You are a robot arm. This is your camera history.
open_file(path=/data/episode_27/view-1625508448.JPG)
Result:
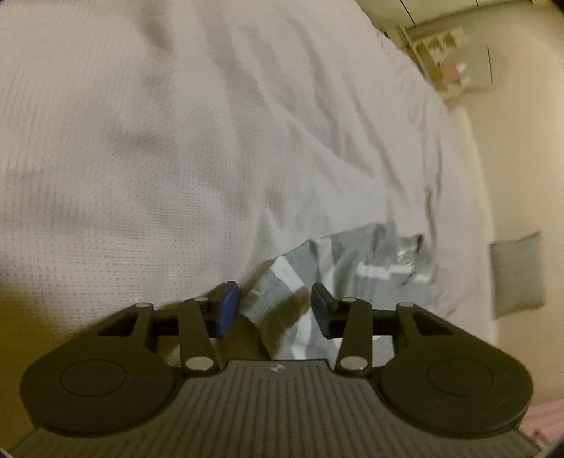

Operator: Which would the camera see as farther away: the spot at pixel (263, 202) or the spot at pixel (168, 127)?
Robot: the spot at pixel (263, 202)
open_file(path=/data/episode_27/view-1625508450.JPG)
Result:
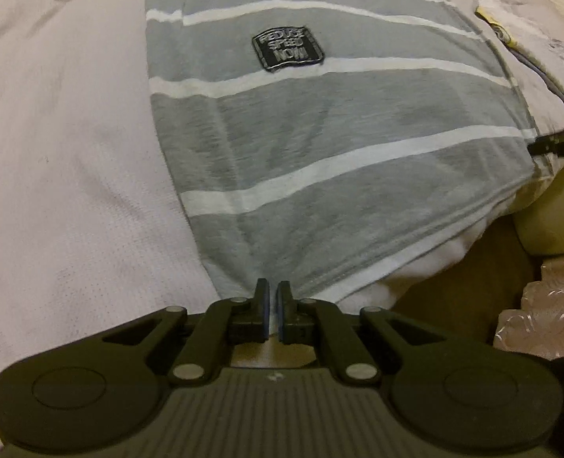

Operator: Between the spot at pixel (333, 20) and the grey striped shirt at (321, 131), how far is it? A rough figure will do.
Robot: 5 inches
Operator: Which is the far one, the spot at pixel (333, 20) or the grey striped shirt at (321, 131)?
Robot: the spot at pixel (333, 20)
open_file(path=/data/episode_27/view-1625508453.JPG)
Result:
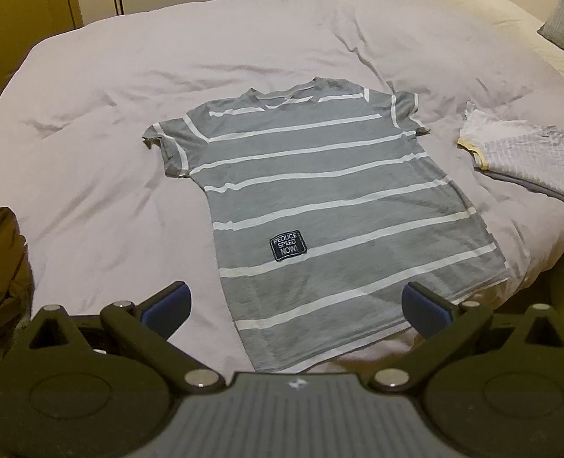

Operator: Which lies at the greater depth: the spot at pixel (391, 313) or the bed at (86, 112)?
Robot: the bed at (86, 112)
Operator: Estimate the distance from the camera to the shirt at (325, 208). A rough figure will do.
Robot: 21 inches
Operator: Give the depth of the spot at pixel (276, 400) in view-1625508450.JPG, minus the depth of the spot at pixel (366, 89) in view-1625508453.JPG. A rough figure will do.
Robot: -27 inches
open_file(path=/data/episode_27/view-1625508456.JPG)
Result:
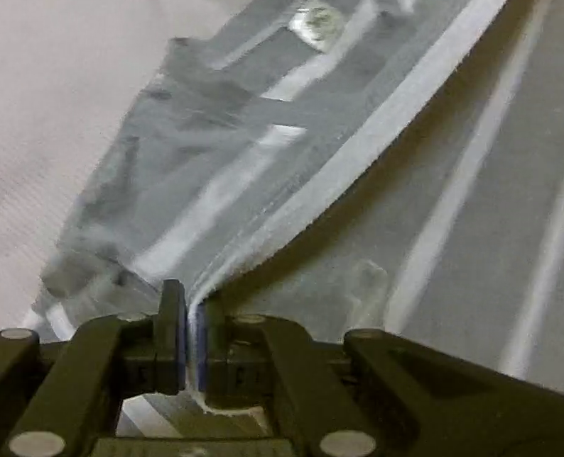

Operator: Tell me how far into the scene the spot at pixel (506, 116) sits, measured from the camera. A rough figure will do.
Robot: 12 inches
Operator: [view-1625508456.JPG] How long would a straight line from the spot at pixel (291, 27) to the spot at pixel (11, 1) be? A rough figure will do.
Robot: 7 inches
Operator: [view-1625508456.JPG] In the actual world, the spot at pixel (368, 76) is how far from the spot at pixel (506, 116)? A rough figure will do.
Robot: 4 inches
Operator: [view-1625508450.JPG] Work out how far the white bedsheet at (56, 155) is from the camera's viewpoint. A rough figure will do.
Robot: 6 inches
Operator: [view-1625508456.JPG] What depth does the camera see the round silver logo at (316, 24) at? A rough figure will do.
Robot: 12 inches
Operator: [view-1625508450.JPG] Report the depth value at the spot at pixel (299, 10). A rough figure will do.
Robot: 8 inches
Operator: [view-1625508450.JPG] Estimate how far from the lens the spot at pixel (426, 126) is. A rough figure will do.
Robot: 8 inches
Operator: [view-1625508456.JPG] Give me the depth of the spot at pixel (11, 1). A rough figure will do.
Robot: 10 inches
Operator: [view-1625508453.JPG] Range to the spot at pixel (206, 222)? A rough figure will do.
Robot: 20 inches
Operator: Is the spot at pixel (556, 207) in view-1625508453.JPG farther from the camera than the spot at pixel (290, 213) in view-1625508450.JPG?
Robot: yes
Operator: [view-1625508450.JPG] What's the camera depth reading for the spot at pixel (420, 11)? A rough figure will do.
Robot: 10 inches
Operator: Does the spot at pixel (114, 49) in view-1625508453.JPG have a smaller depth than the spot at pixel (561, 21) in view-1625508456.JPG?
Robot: no
